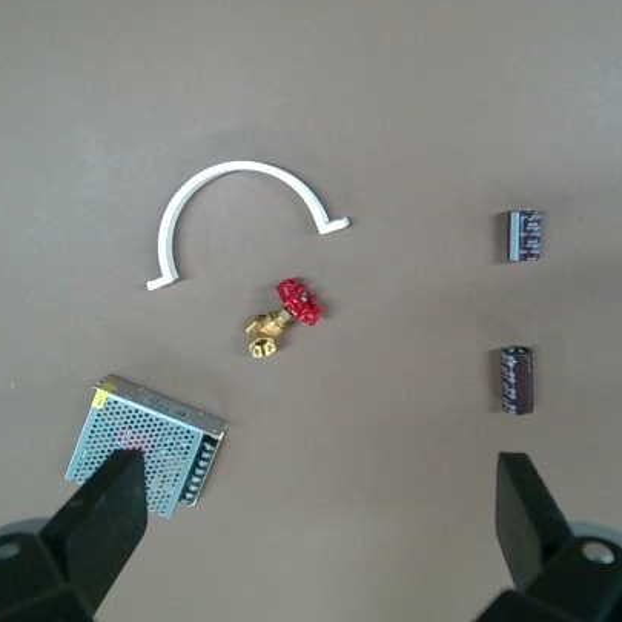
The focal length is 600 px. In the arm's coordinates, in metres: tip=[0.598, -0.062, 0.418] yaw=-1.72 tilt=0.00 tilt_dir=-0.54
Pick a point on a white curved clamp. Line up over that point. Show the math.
White curved clamp: at (166, 229)
Going straight down, the gripper lands at: (347, 287)
Error right in the picture ≈ -0.169 m
Error up in the picture ≈ 0.062 m
Picture right, in the arm's axes = (cos(yaw), sin(yaw)) = (cos(-1.72), sin(-1.72)) = (-0.149, -0.989)
Picture up, in the arm's axes = (-sin(yaw), cos(yaw)) = (0.989, -0.149)
Move = error right × picture right + error up × picture up = -0.169 × (-0.149, -0.989) + 0.062 × (0.989, -0.149) = (0.086, 0.158) m
Target = tip + move = (0.598, -0.062) + (0.086, 0.158) = (0.684, 0.096) m
Length of the move = √(0.086² + 0.158²) = 0.180 m
Lined up already (within 0.02 m)? 0.180 ≥ 0.02, so no
